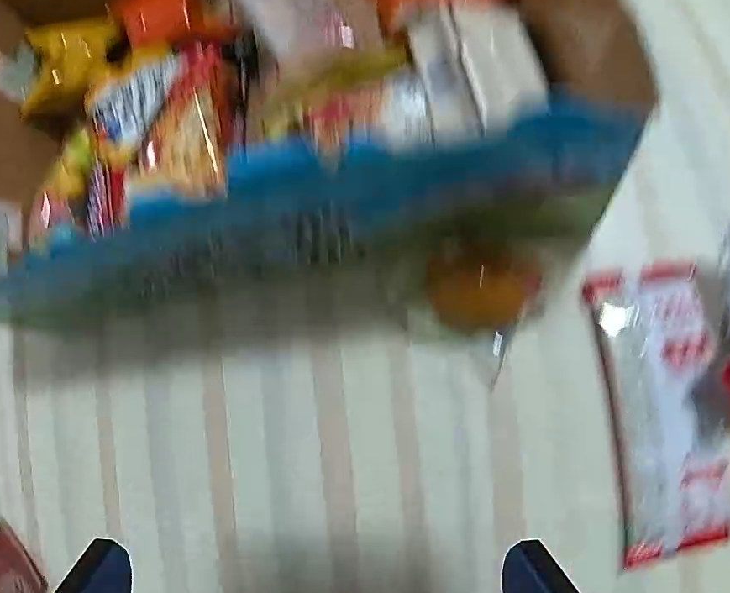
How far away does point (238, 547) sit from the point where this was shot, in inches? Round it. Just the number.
9
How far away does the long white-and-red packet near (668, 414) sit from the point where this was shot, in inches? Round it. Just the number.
8
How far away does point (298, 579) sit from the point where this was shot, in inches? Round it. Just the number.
8
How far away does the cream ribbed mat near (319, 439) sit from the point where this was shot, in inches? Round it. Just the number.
9
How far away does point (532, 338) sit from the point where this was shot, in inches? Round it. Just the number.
9
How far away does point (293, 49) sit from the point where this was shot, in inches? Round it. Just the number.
10
